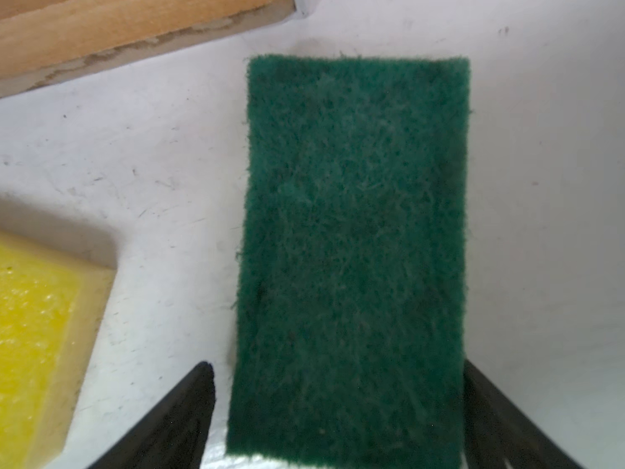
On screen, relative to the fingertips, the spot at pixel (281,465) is lower.
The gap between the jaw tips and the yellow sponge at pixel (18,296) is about 10.8 centimeters.
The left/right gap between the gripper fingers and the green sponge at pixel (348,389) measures 0.5 centimeters right.
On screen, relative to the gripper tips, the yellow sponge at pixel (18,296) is higher.
